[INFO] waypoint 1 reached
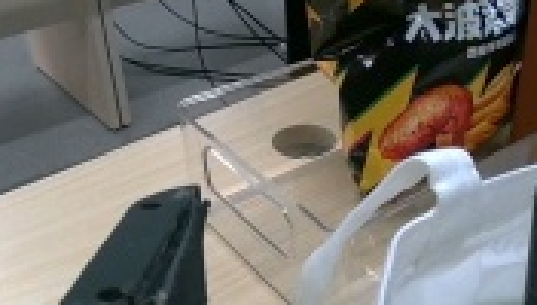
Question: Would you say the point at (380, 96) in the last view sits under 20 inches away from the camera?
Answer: Yes.

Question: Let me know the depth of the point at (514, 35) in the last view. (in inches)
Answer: About 15.1 inches.

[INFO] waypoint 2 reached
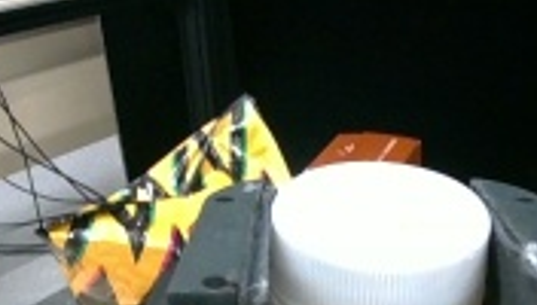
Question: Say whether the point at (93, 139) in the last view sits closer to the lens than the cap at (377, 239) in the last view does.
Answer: No.

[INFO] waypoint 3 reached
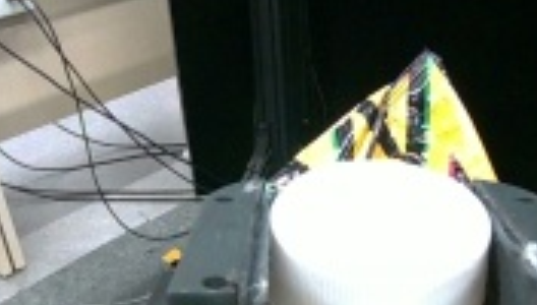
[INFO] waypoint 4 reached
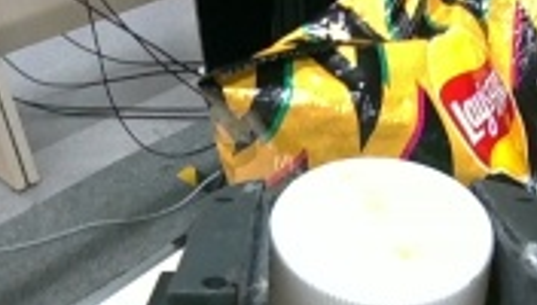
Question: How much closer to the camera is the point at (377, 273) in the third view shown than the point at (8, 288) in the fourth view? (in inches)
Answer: 50.0 inches.

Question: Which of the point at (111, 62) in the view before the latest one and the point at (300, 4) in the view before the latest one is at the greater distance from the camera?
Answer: The point at (111, 62) in the view before the latest one.

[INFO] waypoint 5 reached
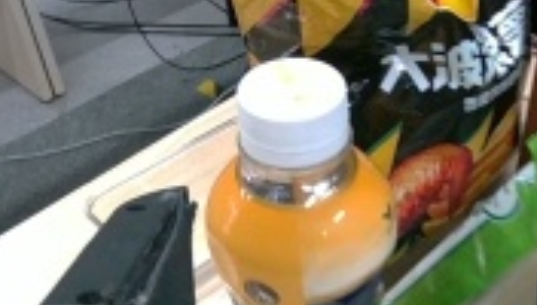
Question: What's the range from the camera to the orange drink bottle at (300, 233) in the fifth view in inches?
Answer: About 7.2 inches.

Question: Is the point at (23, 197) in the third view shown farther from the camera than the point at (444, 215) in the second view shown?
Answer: Yes.

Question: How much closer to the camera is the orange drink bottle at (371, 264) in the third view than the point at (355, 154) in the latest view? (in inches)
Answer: 4.5 inches.

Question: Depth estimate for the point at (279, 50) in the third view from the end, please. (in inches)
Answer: About 51.3 inches.

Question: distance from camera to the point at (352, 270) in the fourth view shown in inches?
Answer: About 3.2 inches.

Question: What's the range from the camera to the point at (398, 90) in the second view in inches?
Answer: About 47.8 inches.

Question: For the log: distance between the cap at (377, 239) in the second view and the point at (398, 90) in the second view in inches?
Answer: About 45.7 inches.

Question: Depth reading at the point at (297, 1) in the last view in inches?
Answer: About 10.1 inches.

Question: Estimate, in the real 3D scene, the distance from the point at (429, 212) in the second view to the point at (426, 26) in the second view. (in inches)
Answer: About 43.6 inches.

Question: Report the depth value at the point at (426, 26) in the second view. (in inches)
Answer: About 45.0 inches.

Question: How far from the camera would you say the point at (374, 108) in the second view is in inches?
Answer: About 49.7 inches.

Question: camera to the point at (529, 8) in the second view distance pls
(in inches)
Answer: About 40.3 inches.

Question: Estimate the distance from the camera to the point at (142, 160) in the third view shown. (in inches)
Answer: About 81.7 inches.

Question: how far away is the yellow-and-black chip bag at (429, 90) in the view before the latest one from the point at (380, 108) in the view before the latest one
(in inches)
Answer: About 0.8 inches.

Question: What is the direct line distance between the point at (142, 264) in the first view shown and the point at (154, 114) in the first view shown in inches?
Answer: About 72.3 inches.

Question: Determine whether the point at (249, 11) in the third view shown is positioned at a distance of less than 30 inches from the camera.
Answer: No.

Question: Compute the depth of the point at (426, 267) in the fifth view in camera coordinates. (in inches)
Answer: About 9.7 inches.

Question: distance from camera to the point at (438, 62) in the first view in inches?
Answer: About 14.9 inches.

